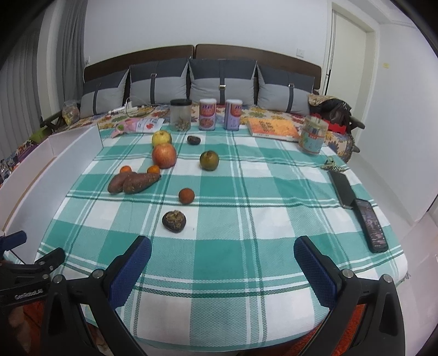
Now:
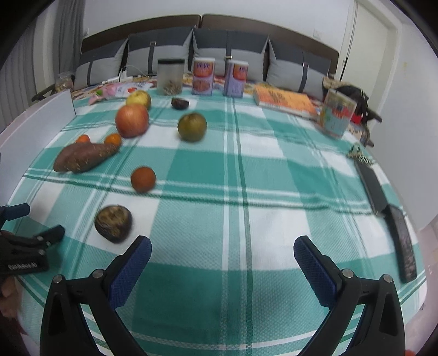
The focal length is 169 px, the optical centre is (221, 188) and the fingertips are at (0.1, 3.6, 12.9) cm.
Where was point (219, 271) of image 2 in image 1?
[239, 240]
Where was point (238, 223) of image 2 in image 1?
[246, 216]
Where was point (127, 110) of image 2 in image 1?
[162, 148]
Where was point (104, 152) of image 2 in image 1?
[152, 179]
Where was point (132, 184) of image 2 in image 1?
[179, 199]
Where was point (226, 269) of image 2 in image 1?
[242, 239]
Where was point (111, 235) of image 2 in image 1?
[176, 227]
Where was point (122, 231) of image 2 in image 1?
[181, 224]
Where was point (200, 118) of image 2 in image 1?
[215, 155]
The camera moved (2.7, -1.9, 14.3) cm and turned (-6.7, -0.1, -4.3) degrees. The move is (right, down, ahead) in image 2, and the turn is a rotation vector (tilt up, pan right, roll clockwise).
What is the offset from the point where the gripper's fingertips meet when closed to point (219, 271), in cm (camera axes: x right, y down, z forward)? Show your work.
In image 1: (239, 240)
Lens distortion: too large to triangulate
Depth ≈ 14.1 cm
Right of the camera ≈ -0.2 cm
Down from the camera ≈ 7.6 cm
From the fingertips = (right, down, depth) − fingertips = (-0.2, 7.6, 14.1) − (0.1, 3.6, 12.9) = (-0.3, 4.0, 1.2) cm
Would closing now pinch that exact spot? no
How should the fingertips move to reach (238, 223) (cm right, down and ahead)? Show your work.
In image 1: (246, 216)
Lens distortion: small
Without the rotation = (246, 216) rotated by (6.7, 0.1, 4.3) degrees = (245, 198)
Disparity in y = 198 − 223 = -25 px
Pixels from centre = 198 − 188 = 10 px
Depth = (focal length × move down − pixels from centre × move ahead) ÷ disparity = (169 × (-1.9) − 10 × 14.3) ÷ (-25) = (-321.1 − 143) ÷ (-25) = -464.1 ÷ (-25) = 18.6 cm
Right of the camera = (x − centre x) × depth ÷ focal length = (238 − 221) × 18.6 ÷ 169 = 1.9 cm
Down from the camera = (y − centre y) × depth ÷ focal length = (223 − 188) × 18.6 ÷ 169 = 3.9 cm
From the fingertips = (right, down, depth) − fingertips = (1.9, 3.9, 18.6) − (0.1, 3.6, 12.9) = (1.8, 0.3, 5.7) cm
Would closing now pinch that exact spot? no
